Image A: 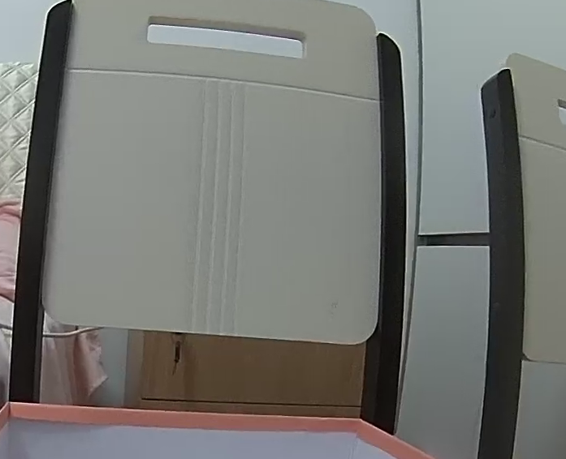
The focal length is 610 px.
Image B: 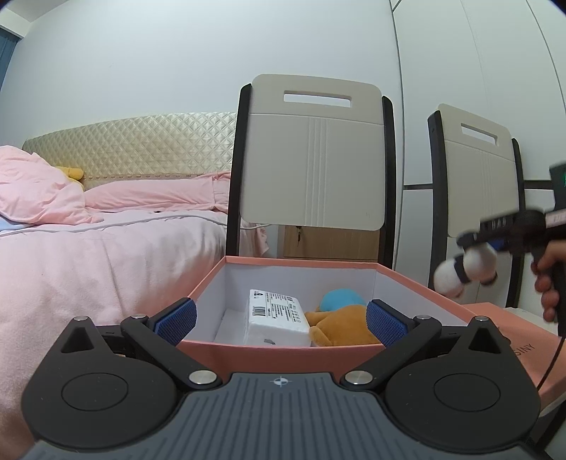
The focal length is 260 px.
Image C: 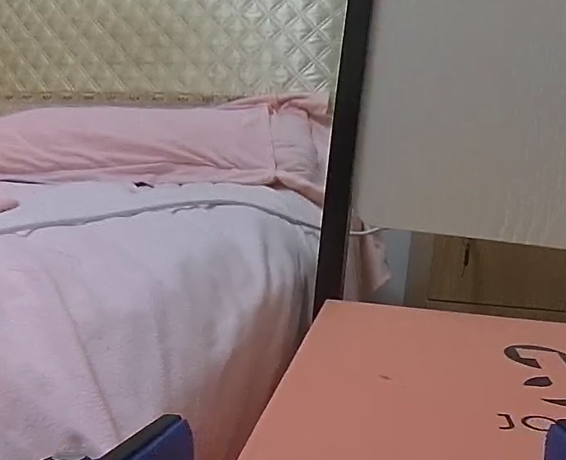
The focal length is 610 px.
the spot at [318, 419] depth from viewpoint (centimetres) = 23.9
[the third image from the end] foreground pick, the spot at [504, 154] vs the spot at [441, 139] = spot at [504, 154]
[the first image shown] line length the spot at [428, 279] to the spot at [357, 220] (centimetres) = 98.1
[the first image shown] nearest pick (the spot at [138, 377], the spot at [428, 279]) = spot at [138, 377]
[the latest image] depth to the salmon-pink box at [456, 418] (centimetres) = 24.2
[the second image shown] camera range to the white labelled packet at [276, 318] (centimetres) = 34.5
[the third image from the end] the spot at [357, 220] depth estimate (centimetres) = 55.7
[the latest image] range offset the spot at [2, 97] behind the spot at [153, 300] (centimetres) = 104.9
